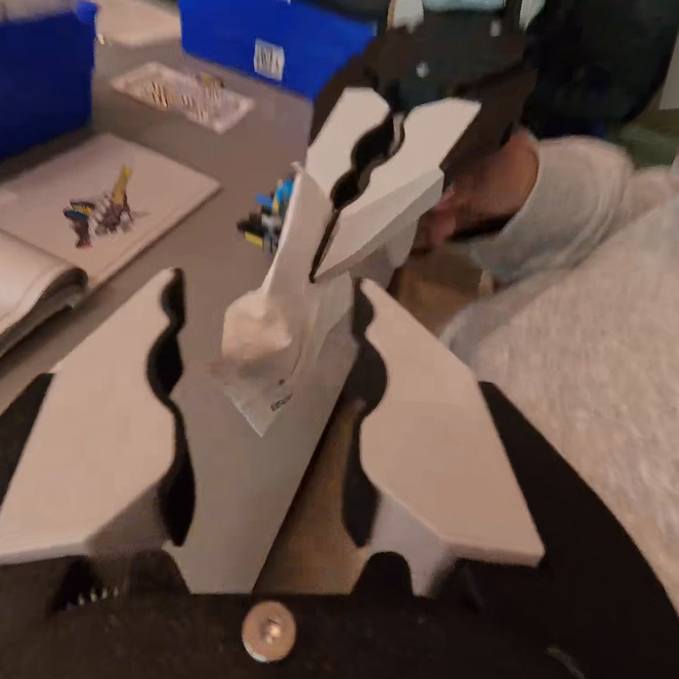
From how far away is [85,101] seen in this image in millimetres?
387

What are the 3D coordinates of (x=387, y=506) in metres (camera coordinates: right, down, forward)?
(0.006, 0.025, 0.072)

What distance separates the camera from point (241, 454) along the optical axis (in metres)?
0.242

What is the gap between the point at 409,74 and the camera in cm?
20.8

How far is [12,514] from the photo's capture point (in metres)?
0.061

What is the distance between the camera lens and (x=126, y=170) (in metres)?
0.373

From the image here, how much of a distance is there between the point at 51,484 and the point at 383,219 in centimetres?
14.2

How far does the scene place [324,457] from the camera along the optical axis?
0.265m

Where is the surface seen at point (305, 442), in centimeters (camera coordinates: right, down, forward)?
(-2.3, 5.8, 26.1)

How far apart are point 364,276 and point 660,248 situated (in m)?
0.185

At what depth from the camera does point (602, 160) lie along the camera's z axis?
29.7 cm

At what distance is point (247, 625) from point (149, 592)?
0.014m

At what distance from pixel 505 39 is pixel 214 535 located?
26.4 centimetres

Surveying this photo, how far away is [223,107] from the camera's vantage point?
517 mm

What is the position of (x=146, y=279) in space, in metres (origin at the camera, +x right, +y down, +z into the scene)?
(-0.139, -0.043, 0.301)

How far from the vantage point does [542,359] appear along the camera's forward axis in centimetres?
22.3
